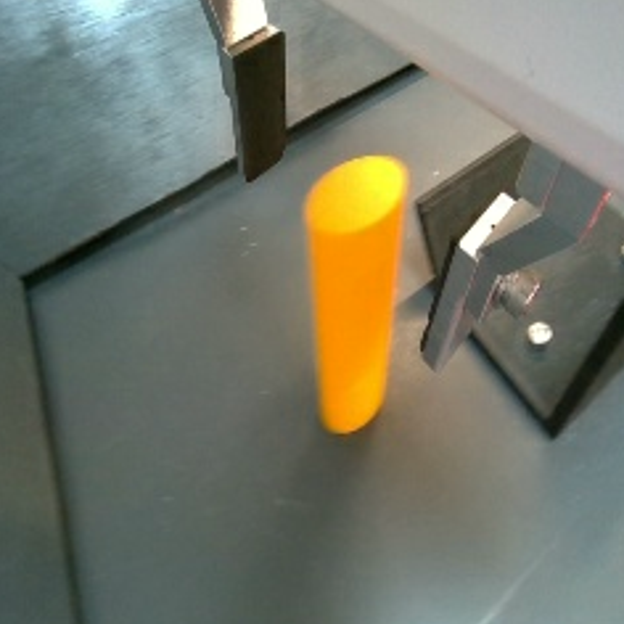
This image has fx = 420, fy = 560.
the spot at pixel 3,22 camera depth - 25 cm.
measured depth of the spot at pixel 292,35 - 30 cm.
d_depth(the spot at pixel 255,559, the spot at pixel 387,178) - 4 cm.
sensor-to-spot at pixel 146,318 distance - 24 cm.
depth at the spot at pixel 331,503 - 19 cm.
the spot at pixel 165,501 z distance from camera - 19 cm.
